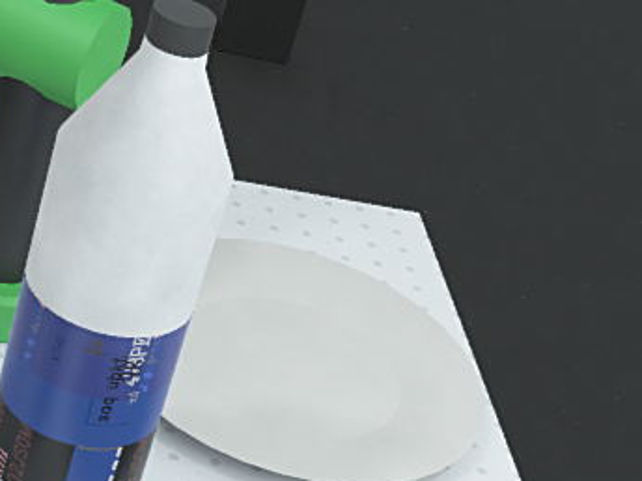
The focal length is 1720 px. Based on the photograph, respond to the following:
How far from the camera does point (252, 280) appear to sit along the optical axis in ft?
3.96

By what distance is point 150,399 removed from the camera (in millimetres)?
881

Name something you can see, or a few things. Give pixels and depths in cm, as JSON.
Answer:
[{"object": "plate", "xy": [320, 371], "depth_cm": 114.3}, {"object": "bottle", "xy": [107, 299], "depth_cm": 83.1}]

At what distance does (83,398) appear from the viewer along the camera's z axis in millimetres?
861

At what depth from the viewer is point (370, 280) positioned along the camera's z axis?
124.1cm
